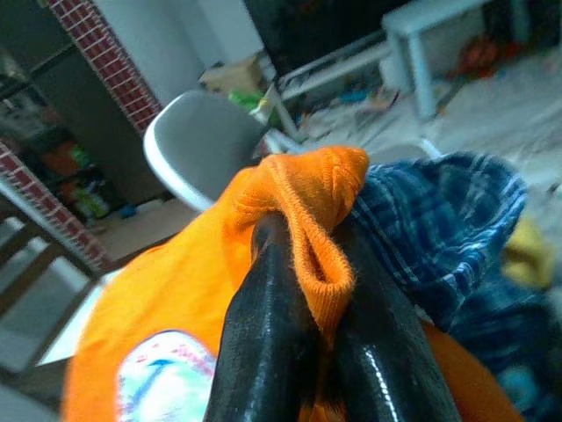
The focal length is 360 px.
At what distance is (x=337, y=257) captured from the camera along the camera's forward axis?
6.1 cm

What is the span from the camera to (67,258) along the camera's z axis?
104.2cm

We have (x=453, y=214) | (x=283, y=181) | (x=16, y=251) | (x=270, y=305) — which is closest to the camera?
(x=270, y=305)

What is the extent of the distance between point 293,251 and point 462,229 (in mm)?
79

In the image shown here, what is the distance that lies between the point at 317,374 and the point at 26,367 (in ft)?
3.367

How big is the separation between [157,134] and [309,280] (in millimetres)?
533

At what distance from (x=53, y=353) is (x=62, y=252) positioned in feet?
1.024

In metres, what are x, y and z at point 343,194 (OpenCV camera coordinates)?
(0.013, -0.004, 0.081)

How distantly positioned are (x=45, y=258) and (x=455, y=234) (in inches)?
43.54

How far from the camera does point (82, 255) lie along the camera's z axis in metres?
1.068

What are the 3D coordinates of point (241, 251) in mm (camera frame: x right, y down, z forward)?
(-14, 13, 114)

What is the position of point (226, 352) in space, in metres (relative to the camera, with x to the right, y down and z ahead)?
(-0.009, 0.023, 0.058)

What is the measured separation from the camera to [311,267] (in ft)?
0.201

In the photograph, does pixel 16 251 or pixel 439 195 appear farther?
pixel 16 251

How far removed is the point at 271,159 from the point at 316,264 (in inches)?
1.41

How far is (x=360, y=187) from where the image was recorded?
0.282ft

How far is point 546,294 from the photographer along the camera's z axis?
23.7 centimetres

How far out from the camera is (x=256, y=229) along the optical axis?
82 mm

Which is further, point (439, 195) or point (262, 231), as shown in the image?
point (439, 195)

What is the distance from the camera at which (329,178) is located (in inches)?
3.16

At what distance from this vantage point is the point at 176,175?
521mm

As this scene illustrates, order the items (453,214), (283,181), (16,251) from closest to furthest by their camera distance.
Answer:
(283,181) → (453,214) → (16,251)
